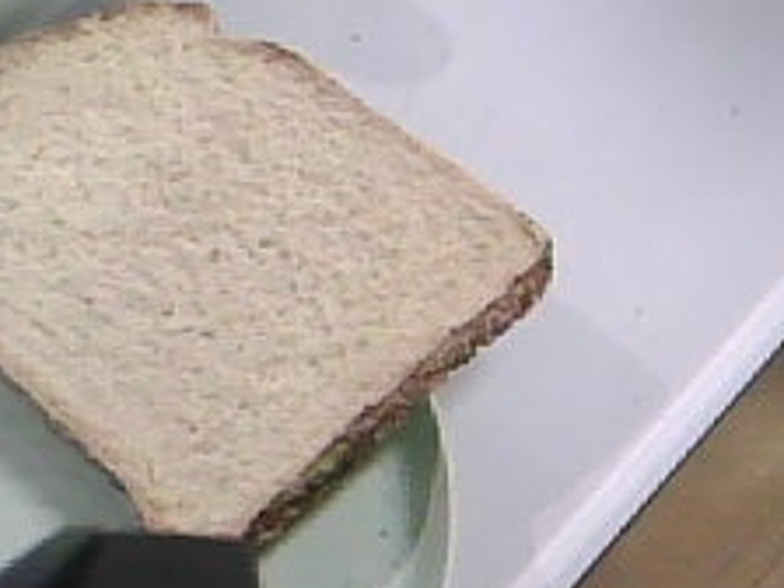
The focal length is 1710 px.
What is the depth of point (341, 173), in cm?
41.1
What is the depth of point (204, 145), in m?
0.413
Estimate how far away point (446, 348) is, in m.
0.384
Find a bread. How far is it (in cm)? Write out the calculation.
Pixel: (197, 246)
Opposite edges: (30, 394), (344, 90)
Apparent size = sqrt((344 - 30)**2 + (394 - 90)**2) = 437 px
Physical size ~ 10.4 cm
Distance from the camera = focal length * physical size / apparent size = 1710 * 10.4 / 437 = 40.7 cm
